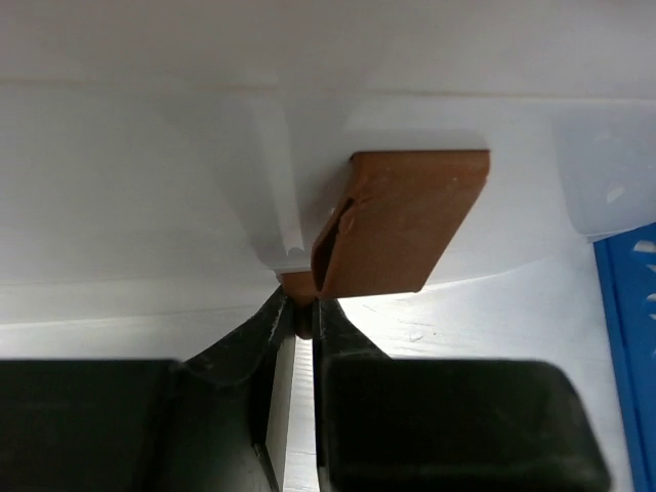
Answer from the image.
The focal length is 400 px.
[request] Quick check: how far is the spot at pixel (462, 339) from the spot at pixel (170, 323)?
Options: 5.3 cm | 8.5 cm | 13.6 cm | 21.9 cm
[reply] 13.6 cm
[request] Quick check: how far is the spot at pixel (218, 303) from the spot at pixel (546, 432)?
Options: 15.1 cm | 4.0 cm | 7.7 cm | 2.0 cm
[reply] 15.1 cm
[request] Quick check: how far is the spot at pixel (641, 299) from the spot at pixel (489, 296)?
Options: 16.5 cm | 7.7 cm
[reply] 7.7 cm
